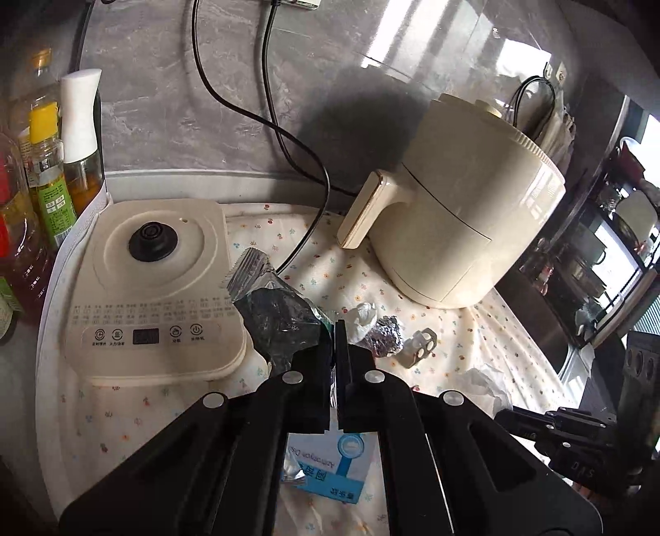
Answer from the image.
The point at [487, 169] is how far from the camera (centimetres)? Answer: 20.8 cm
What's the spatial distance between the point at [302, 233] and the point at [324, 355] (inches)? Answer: 10.3 in
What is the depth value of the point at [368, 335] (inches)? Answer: 9.0 in
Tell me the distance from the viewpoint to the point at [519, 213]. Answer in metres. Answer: 0.222 m
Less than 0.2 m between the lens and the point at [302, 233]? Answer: nope
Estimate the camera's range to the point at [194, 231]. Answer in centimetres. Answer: 25.2 cm
